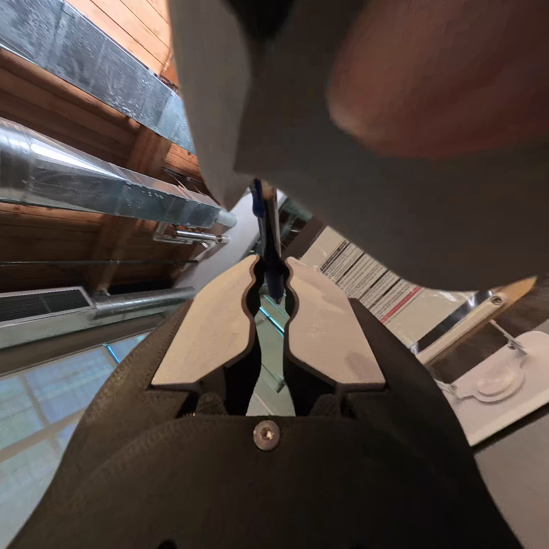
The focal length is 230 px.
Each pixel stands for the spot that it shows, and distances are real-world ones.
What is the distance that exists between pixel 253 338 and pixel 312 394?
0.99 inches

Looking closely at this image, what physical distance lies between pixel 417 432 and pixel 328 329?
0.035 meters

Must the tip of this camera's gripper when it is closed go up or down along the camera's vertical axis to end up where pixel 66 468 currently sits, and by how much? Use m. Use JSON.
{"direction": "down", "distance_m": 0.048}

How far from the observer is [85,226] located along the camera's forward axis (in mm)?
2456

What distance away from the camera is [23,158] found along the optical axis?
124.5 centimetres

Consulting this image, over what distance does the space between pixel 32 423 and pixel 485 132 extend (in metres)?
3.266

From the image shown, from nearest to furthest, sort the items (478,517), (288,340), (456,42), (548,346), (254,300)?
(456,42), (478,517), (288,340), (254,300), (548,346)

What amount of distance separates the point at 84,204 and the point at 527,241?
84.95 inches

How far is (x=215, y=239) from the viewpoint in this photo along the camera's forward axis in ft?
9.940

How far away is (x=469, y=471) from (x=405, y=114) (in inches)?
2.68

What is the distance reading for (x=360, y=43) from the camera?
0.025 meters

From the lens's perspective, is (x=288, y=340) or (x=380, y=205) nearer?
(x=380, y=205)

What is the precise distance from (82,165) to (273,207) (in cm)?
196.7

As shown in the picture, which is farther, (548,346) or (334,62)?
(548,346)

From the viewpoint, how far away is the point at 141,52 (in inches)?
73.22

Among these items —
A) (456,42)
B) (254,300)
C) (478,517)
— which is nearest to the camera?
(456,42)

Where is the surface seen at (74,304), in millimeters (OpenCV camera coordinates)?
(-1842, 281, 2125)

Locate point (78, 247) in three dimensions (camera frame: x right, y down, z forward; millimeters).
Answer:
(-2168, -298, 2544)

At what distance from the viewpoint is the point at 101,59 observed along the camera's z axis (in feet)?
4.225

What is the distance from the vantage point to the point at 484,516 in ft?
0.138

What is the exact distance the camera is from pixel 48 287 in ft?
8.537

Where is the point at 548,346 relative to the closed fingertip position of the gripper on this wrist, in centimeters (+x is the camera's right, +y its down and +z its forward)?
(44.7, 12.6, 23.1)

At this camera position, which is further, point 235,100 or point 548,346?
point 548,346

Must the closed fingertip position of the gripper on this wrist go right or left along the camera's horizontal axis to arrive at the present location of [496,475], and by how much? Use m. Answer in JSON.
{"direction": "right", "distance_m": 0.288}

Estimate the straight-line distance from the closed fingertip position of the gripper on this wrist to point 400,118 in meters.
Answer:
0.118

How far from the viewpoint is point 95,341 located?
9.359 feet

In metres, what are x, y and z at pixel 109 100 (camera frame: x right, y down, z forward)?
(-1.023, -1.076, 1.427)
